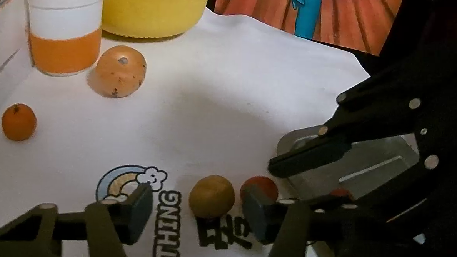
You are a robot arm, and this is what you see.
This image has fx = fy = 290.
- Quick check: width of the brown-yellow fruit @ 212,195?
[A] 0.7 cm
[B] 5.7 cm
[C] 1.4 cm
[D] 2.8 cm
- D
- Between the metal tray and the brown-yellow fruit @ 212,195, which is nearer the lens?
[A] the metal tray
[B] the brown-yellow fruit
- B
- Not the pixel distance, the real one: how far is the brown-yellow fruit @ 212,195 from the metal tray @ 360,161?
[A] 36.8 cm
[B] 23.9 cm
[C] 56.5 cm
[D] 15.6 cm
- D
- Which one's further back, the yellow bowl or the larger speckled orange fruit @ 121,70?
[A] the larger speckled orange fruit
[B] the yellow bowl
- B
